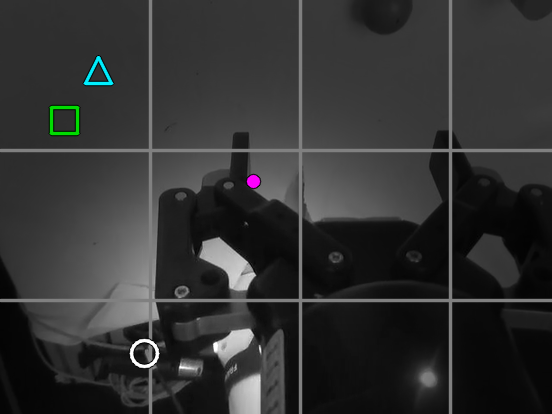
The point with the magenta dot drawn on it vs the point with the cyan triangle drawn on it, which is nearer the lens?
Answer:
The nearer one is the point with the cyan triangle drawn on it.
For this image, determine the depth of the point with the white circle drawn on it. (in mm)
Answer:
Its depth is about 888 mm.
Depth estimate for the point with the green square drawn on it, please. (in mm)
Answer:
Somewhere near 536 mm.
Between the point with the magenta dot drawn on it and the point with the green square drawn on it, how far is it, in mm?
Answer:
My estimate is 212 mm.
